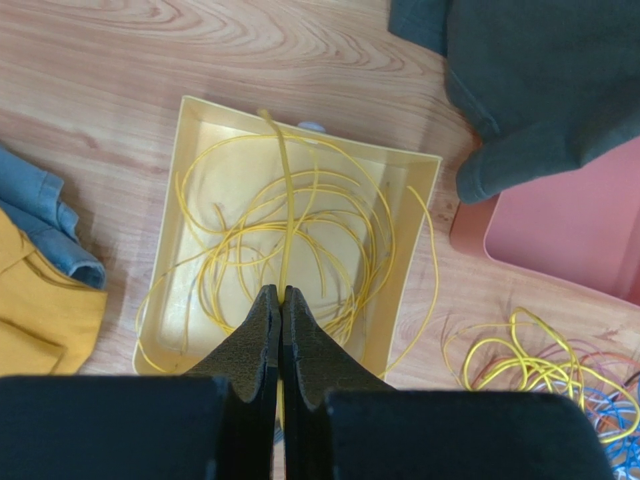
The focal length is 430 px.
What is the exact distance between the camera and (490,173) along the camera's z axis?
0.309 metres

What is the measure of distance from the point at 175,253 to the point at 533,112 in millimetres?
278

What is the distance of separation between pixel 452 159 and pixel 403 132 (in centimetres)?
4.8

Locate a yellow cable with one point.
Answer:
(288,190)

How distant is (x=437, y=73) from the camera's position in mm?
372

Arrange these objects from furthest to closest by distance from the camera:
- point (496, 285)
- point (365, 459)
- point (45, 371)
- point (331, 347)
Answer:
point (496, 285) → point (45, 371) → point (331, 347) → point (365, 459)

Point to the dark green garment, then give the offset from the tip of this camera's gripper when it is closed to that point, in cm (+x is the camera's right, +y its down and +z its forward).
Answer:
(573, 80), offset (16.0, -11.3, 11.5)

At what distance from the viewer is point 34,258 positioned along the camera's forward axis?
0.266 metres

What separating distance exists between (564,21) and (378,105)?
0.143 metres

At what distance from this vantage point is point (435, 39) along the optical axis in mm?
359

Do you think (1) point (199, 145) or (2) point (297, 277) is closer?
(1) point (199, 145)

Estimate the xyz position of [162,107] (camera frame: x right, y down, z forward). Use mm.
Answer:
(-126, -106, 337)

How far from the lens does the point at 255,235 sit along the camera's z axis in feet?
1.166

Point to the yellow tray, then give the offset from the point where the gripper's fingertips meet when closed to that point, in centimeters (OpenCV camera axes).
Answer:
[352, 147], offset (3.7, -8.9, 17.6)

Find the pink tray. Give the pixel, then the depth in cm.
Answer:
(593, 240), 40.5 cm

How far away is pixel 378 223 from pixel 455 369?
0.492ft

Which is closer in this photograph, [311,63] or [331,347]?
[331,347]

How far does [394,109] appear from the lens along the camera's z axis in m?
0.368

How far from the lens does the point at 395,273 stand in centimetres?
34.6

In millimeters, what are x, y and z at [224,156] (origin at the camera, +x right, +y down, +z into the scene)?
(-78, -68, 346)

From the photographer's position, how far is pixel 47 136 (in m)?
0.324
